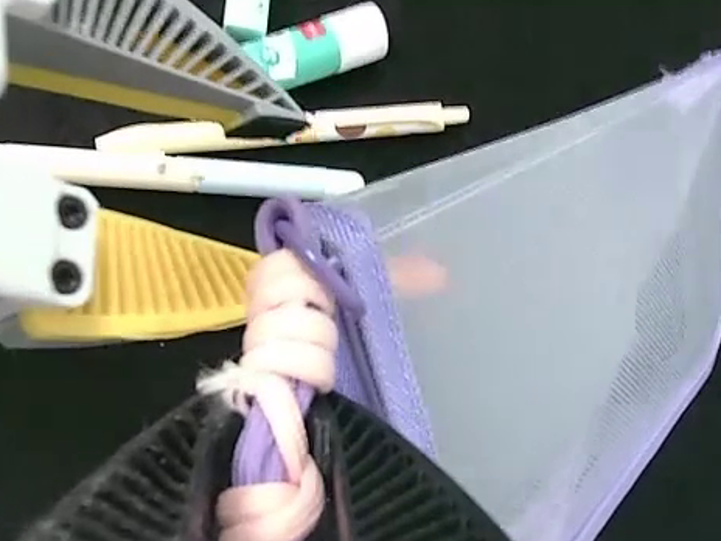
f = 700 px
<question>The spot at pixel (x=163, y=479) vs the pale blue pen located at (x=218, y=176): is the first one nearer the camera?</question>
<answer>Yep</answer>
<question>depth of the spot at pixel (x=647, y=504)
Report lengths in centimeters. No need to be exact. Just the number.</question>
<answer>29</answer>
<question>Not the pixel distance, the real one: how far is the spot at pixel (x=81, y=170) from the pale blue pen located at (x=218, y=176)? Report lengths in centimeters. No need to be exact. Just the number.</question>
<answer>5</answer>
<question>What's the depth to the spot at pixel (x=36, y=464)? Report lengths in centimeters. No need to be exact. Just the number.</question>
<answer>23</answer>
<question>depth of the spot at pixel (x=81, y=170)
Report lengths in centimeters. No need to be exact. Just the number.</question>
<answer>24</answer>
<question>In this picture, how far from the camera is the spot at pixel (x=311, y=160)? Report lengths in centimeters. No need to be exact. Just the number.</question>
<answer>28</answer>
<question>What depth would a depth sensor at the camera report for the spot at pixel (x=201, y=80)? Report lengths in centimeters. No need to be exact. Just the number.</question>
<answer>15</answer>
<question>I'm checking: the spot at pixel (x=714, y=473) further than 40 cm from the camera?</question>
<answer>Nope</answer>
